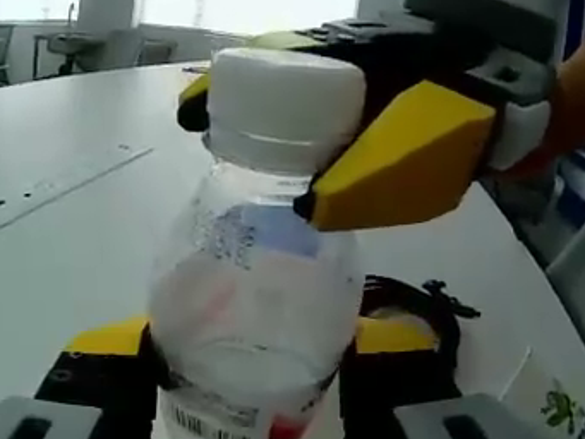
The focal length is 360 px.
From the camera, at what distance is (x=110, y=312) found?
224 millimetres

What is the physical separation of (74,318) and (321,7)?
8.381 feet

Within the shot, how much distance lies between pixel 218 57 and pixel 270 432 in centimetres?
9.8

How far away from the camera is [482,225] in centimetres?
48.7

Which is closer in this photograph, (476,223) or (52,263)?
(52,263)

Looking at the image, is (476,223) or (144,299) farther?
(476,223)

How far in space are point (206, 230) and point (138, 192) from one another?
34.9cm

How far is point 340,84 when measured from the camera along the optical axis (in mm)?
61

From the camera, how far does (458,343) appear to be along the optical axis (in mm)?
254

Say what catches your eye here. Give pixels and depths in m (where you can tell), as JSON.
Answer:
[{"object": "clear plastic bottle", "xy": [247, 321]}, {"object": "power strip", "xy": [59, 184], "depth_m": 0.354}]

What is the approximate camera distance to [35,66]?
226.4 centimetres

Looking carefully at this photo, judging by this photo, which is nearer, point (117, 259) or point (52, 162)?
point (117, 259)

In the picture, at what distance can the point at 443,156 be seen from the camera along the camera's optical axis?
69mm

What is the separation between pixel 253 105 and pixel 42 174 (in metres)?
0.426

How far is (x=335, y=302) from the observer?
8.2 cm

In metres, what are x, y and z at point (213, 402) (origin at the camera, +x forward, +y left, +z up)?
(0.083, 0.019, -0.048)

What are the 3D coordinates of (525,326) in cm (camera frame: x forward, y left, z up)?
(28.8, -22.8, -11.3)

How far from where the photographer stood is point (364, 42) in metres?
0.112
